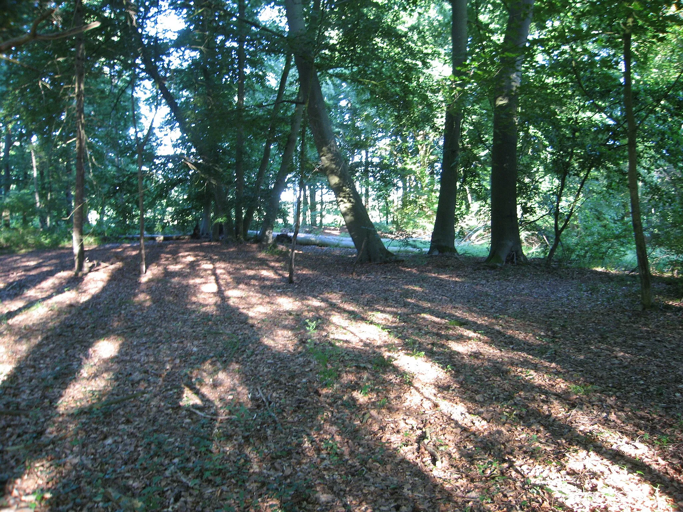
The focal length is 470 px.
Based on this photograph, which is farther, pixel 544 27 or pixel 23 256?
pixel 23 256

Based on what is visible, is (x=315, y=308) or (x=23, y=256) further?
(x=23, y=256)

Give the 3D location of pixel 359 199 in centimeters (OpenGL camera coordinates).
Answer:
(43, 140, -1158)

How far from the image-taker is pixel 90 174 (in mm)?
9484

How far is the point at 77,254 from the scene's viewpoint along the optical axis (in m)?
9.62

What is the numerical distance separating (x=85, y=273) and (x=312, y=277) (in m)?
4.83

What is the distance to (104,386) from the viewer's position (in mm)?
5188

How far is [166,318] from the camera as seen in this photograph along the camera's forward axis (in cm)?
746

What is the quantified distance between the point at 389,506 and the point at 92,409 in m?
3.13

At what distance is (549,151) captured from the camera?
1069cm

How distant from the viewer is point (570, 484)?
3.45m

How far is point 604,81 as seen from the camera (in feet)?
27.4

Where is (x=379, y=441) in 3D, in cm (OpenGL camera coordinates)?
(33, -166, -416)

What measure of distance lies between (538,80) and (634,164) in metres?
2.68

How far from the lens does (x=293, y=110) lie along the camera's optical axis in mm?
15289

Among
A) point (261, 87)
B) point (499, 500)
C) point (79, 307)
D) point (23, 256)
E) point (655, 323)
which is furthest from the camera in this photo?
point (261, 87)

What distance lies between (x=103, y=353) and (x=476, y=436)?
470 cm

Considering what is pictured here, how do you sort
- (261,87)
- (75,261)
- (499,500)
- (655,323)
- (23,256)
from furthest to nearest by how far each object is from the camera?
(261,87), (23,256), (75,261), (655,323), (499,500)

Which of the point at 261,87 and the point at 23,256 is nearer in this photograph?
the point at 23,256

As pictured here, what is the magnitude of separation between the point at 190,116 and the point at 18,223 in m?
11.8

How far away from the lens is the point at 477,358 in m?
5.62

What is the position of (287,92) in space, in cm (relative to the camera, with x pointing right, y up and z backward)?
(-223, 674, -1917)

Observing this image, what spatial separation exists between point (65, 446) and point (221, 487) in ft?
5.07
